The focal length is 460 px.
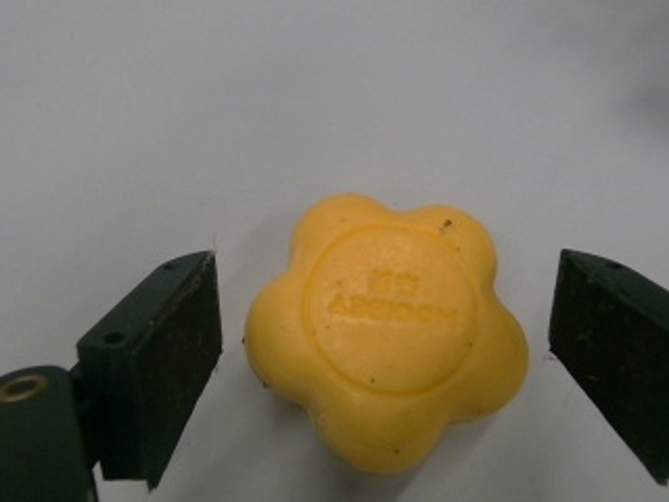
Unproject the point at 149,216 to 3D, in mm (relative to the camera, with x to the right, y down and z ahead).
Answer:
(-58, -11, 143)

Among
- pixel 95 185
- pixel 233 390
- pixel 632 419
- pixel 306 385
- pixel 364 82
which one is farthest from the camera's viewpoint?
pixel 364 82

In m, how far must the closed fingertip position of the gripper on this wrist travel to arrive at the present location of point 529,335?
0.05

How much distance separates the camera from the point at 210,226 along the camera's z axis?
142mm

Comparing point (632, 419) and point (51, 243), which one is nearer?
point (632, 419)

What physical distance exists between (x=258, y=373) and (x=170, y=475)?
0.04 m

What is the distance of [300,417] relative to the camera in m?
0.12

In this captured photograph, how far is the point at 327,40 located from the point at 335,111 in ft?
0.11

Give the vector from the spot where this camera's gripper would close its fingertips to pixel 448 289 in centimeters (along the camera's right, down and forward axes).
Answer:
(1.5, 0.1, -1.2)

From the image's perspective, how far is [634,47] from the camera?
0.18 meters

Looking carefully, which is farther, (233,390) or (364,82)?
(364,82)

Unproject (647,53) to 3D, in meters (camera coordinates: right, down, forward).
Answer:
(0.124, -0.078, 0.178)

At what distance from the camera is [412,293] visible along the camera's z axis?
100mm

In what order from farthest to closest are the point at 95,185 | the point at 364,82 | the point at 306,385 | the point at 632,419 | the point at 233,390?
the point at 364,82, the point at 95,185, the point at 233,390, the point at 306,385, the point at 632,419

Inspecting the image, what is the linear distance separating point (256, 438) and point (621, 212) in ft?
0.44

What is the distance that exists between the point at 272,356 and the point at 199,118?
3.86 inches

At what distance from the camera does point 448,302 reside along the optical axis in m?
0.10

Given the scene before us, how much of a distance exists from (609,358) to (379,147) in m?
0.10

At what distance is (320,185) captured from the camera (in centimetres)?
14.9

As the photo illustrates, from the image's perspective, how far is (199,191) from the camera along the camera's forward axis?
0.481 feet

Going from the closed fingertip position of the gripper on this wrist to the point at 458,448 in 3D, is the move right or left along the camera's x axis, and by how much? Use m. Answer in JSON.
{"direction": "right", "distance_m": 0.022}

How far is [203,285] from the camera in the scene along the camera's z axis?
0.288 feet

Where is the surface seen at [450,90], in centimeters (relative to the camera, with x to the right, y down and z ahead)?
(4.3, -5.9, 16.7)

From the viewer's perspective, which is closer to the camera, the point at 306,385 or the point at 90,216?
the point at 306,385

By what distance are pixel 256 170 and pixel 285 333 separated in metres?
0.07

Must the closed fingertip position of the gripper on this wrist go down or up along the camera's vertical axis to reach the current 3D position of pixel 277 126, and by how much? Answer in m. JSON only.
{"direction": "up", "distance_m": 0.051}

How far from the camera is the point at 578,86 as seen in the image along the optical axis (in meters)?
0.17
